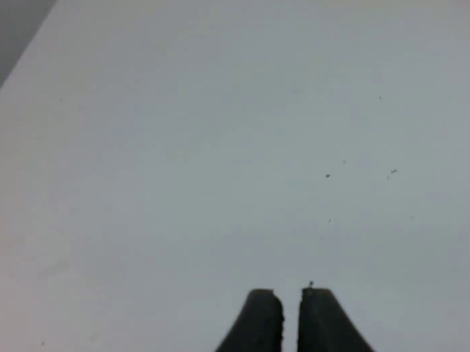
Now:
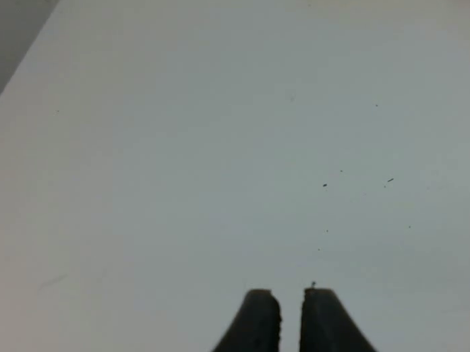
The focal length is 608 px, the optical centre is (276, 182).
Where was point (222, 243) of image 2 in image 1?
[223, 235]
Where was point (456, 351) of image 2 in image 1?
[455, 345]
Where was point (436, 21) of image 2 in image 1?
[441, 17]
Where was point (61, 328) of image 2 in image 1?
[60, 317]
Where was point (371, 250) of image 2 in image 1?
[372, 244]
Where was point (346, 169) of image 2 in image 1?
[349, 163]
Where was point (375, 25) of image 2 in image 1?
[380, 20]
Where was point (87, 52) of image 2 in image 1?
[91, 42]
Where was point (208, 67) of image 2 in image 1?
[212, 59]
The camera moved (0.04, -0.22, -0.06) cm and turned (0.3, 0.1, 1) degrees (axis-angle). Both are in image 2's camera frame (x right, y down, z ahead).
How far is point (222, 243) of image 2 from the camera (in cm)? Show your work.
Match in image 1: (223, 235)
Lens distortion: small
With the camera's turn undone = (223, 235) rotated by (-0.3, -0.1, -1) degrees = (223, 239)
Disparity in y = 239 - 243 = -4 px, too small to triangulate
Depth ≈ 31.3 cm
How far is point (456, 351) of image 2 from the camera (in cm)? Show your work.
Match in image 1: (455, 345)
Lens distortion: small
With the camera's turn undone = (455, 345) rotated by (-0.3, -0.1, -1) degrees = (457, 345)
Disparity in y = 345 - 351 = -6 px, too small to triangulate
Depth ≈ 24.5 cm
